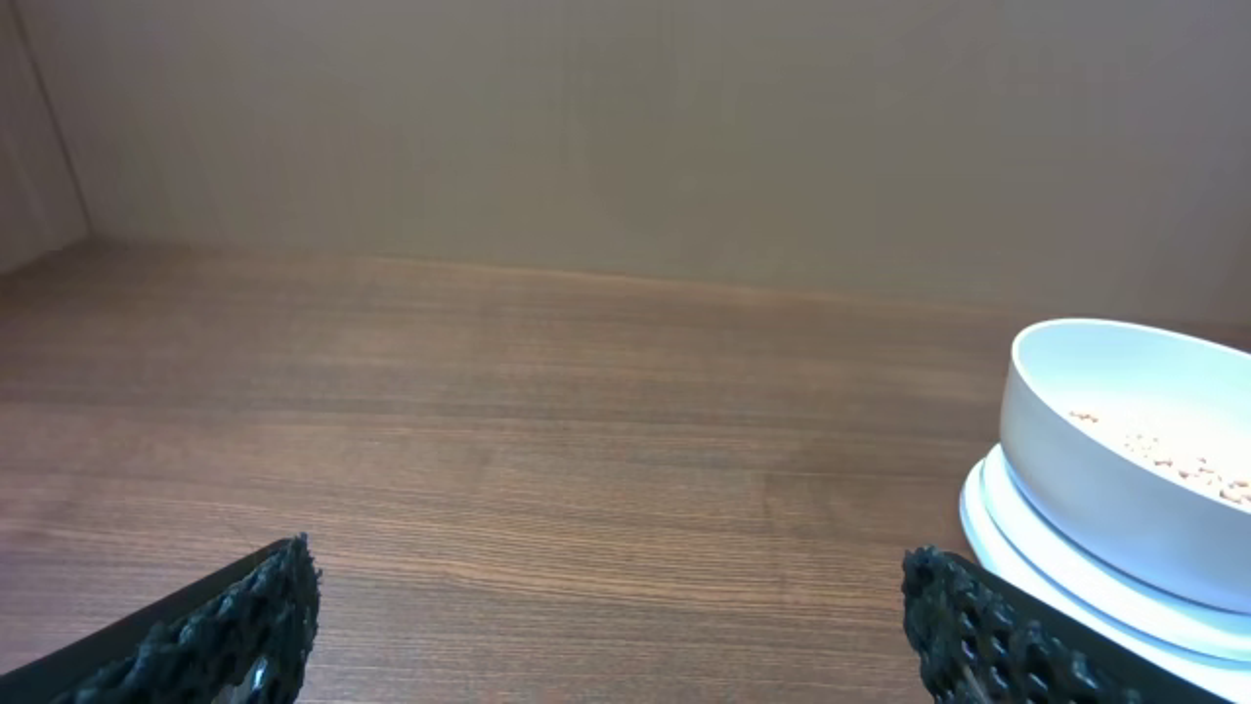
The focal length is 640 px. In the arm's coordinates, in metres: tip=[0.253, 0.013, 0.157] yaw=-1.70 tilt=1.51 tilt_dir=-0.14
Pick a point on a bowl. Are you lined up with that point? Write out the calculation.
Bowl: pixel (1154, 380)
Spot straight below the gripper: below the picture
Offset right in the picture ≈ 0.304 m
Offset up in the picture ≈ 0.233 m
Picture right, in the arm's axes = (cos(yaw), sin(yaw)) = (cos(-1.70), sin(-1.70)) = (-0.129, -0.992)
Picture up, in the arm's axes = (-sin(yaw), cos(yaw)) = (0.992, -0.129)
Move = offset right · picture right + offset up · picture up = 0.304 · (-0.129, -0.992) + 0.233 · (0.992, -0.129) = (0.192, -0.332) m
Goal = tip + move = (0.253, 0.013) + (0.192, -0.332) = (0.445, -0.319) m
Length of the move = √(0.192² + (-0.332)²) = 0.384 m
Lined up (within 0.02 m)? 0.384 ≥ 0.02, so no
